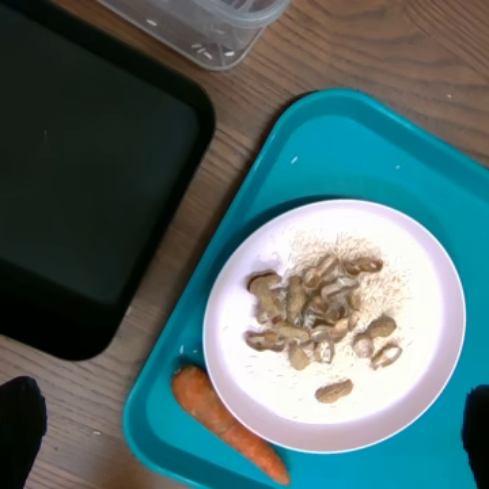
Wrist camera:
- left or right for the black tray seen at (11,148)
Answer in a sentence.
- It's left for the black tray seen at (11,148).
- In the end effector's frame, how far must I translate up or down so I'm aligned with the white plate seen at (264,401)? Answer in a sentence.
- It's 17.3cm down.
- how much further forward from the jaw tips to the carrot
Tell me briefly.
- Around 15.1cm to go.
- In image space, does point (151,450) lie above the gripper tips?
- No.
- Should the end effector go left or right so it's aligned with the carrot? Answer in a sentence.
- I'd say left.
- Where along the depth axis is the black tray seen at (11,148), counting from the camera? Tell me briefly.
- About 28.1cm from the camera.
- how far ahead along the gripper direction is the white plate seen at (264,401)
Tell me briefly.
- 17.0cm from the fingertips.
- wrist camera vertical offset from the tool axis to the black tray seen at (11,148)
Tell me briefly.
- 0.4cm up in the wrist view.
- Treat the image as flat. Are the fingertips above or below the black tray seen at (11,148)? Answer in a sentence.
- The fingertips appear below the black tray seen at (11,148) in the image.
